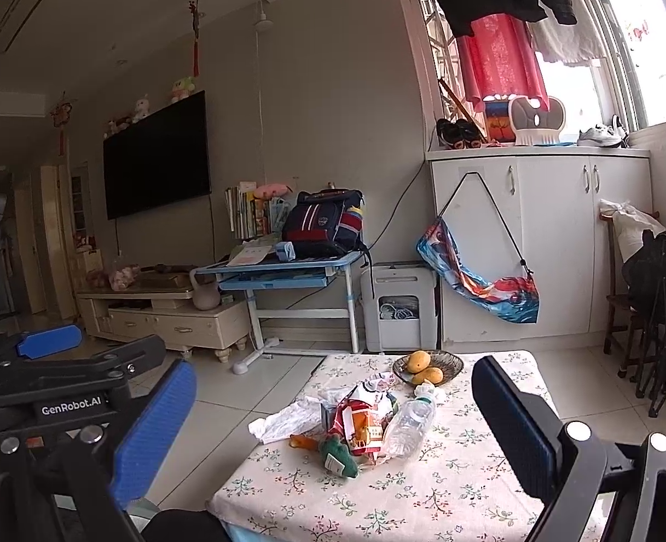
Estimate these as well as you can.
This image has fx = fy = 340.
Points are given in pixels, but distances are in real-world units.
What's the straight distance from pixel (x=183, y=484) over to pixel (x=156, y=181)? Round it. Write numbers in words. Seven feet
What's the straight distance from pixel (x=358, y=266) over to pixel (x=428, y=404)? Round it. Write numbers in words. Four feet
What's the straight distance from pixel (x=531, y=336) over to pixel (x=417, y=216)? Round it. Write numbers in words. Three feet
between pixel (x=566, y=282) and pixel (x=417, y=216) which is further from camera Pixel (x=417, y=216)
